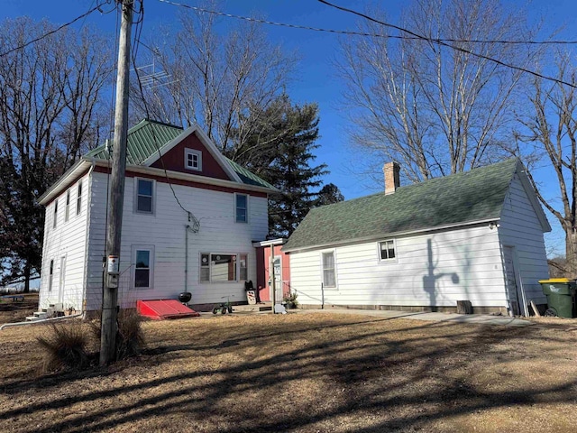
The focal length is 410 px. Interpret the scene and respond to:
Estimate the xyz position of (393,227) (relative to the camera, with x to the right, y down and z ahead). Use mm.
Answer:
(3524, 378, 13672)

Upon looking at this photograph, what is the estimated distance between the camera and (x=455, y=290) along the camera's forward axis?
12008 millimetres

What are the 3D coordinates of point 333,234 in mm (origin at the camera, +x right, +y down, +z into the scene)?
(1735, 683, 15844)

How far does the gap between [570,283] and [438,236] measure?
370 cm

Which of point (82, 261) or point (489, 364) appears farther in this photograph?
point (82, 261)

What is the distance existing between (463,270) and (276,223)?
880 inches

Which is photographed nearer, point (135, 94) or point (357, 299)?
point (357, 299)

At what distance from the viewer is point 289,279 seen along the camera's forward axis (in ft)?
56.5

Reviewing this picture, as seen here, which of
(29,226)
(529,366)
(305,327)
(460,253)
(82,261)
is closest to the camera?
(529,366)

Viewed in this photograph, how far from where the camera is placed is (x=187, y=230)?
16484 millimetres

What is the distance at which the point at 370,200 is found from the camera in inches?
662

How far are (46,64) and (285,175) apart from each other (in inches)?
715

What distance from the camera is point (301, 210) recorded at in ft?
111

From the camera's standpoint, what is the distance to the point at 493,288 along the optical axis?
37.0 feet

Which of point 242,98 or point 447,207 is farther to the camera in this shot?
point 242,98

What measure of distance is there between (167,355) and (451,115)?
864 inches

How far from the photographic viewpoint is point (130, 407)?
4293 millimetres

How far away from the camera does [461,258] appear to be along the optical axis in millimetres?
12031

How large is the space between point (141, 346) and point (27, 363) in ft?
5.35

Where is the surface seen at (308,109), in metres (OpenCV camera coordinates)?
(1.73, -9.12, 34.78)

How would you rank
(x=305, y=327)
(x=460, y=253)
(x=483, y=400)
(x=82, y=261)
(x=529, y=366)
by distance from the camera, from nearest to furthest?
(x=483, y=400) → (x=529, y=366) → (x=305, y=327) → (x=460, y=253) → (x=82, y=261)

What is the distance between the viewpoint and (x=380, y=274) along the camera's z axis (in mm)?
13977

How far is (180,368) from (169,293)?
10482mm
